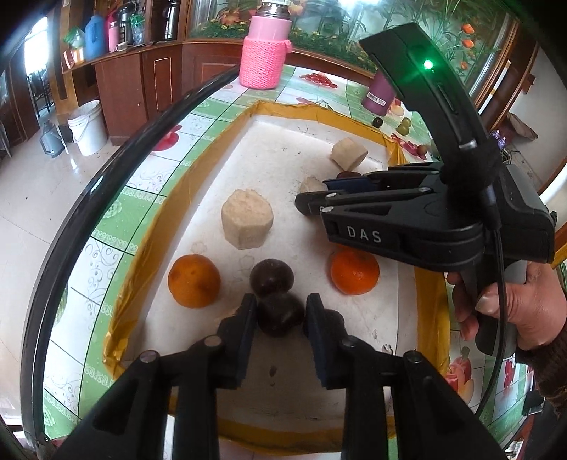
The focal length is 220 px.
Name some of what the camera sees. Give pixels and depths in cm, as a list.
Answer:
- yellow-rimmed white tray (427, 318): 11.9 cm
- round dark plum (280, 317): 11.3 cm

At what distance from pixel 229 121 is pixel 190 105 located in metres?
0.07

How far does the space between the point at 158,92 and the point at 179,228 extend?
1.36 meters

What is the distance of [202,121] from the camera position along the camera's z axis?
0.762 feet

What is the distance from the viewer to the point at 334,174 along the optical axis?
0.729ft

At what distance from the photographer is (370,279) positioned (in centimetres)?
13.7

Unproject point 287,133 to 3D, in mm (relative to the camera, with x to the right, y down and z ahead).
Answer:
(9, -136, 243)

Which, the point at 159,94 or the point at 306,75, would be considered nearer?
the point at 306,75

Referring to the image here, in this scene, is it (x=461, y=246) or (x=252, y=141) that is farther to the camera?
(x=252, y=141)

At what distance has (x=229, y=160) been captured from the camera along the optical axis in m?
0.20

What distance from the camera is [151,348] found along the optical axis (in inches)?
4.14

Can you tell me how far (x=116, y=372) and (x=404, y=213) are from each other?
0.494 ft

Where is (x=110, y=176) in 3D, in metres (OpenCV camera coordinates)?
(-0.163, -0.064, 0.155)

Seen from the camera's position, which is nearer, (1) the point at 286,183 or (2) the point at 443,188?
(2) the point at 443,188

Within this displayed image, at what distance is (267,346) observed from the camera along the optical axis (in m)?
0.12

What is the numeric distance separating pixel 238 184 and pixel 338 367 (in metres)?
0.16

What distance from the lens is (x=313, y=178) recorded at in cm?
18.6

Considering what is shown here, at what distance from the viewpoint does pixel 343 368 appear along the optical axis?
65mm
